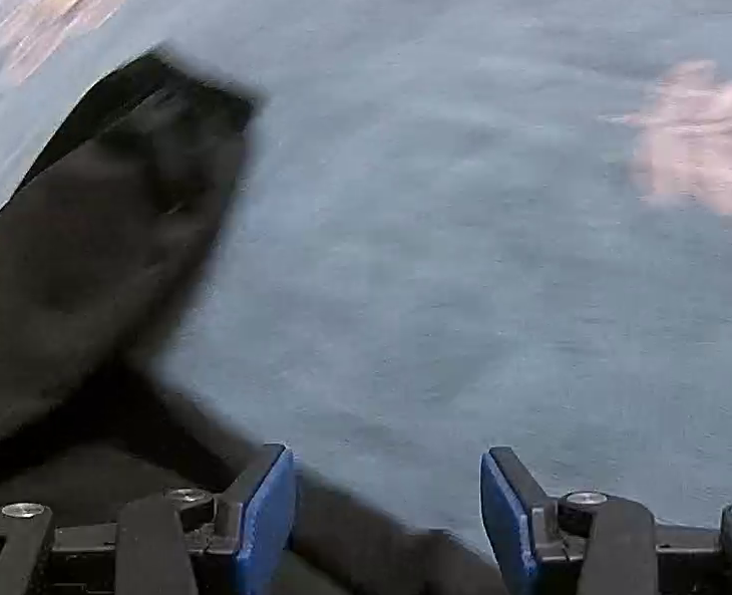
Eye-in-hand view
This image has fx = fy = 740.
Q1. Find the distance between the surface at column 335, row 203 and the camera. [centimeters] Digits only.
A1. 32.8

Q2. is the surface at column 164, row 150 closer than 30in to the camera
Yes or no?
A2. Yes.

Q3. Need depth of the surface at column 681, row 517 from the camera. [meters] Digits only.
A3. 0.209

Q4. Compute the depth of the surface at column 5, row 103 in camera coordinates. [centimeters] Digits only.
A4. 50.4

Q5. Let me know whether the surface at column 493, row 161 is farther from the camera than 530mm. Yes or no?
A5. No.

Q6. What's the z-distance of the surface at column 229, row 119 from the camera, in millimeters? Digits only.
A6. 369

